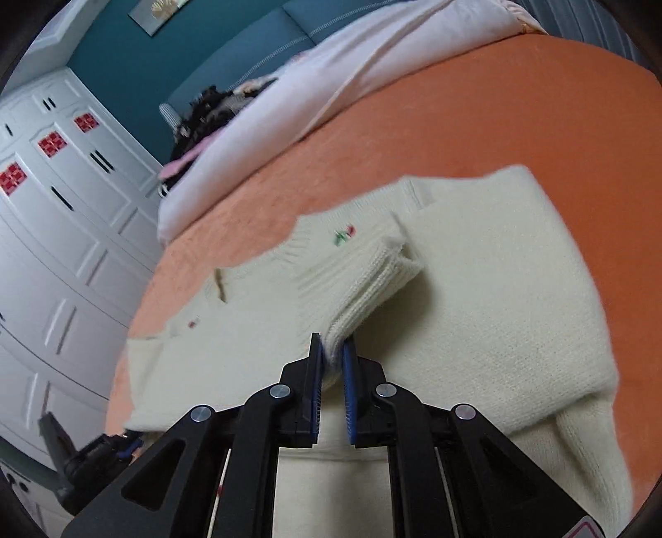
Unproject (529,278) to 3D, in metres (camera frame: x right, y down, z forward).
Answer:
(0.102, -0.001, 0.105)

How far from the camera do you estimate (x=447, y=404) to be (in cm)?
9.9

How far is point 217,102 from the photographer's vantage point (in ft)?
2.551

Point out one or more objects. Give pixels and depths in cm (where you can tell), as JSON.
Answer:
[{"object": "ribbed sleeve cuff", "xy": [372, 269], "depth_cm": 11.8}, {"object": "ribbed neckline", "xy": [257, 272], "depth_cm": 28.8}, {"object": "teal padded headboard", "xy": [232, 62]}, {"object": "white pillow", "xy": [331, 74], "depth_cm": 50.5}]

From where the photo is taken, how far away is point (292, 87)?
52.4 centimetres

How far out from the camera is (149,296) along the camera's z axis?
592 mm

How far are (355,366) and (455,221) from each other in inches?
4.48

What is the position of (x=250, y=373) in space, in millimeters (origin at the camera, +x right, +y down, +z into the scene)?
(-64, 73, 185)

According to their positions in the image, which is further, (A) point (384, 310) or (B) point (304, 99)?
(B) point (304, 99)

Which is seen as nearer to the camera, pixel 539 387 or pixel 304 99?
pixel 539 387

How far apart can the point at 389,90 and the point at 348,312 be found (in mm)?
615

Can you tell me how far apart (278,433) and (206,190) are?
73.7 centimetres

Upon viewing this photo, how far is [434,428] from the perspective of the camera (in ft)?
0.209

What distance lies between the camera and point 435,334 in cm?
12.3

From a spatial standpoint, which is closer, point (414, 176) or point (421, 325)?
point (421, 325)

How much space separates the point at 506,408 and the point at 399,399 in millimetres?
58

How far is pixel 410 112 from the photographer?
347mm

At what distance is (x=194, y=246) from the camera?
0.563 meters
